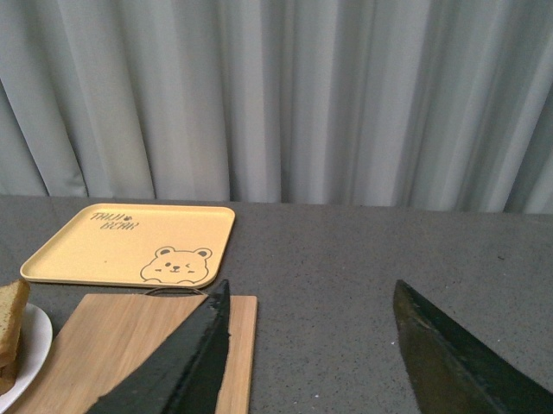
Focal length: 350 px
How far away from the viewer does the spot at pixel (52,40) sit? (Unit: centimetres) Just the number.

60.0

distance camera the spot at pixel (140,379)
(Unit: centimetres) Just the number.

6.3

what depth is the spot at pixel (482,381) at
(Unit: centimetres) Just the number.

6.4

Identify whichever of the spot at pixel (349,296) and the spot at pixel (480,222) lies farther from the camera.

spot at pixel (480,222)

